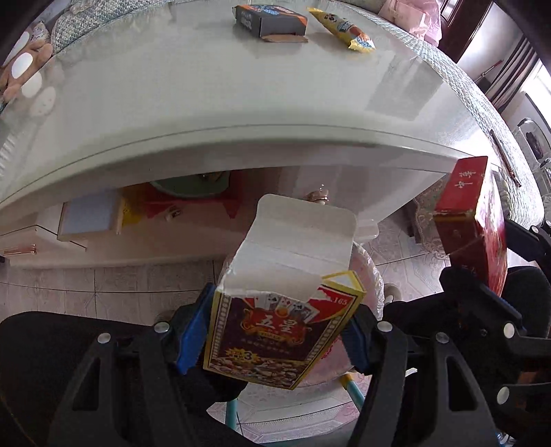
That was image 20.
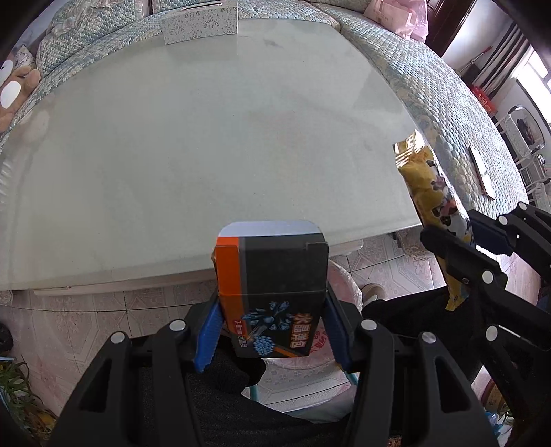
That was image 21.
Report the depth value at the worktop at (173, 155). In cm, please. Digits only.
23.1

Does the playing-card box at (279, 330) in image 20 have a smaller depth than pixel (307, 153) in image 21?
yes

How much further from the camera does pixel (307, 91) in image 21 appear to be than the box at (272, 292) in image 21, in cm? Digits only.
18.8

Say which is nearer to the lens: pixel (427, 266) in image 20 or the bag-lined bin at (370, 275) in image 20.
bag-lined bin at (370, 275) in image 20

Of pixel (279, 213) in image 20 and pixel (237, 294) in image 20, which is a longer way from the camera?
pixel (279, 213) in image 20

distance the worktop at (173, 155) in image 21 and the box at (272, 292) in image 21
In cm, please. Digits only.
22.3

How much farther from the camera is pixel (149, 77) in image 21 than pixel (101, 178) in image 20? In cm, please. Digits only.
17.7

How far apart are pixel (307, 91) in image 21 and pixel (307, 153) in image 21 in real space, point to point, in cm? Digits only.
13.2

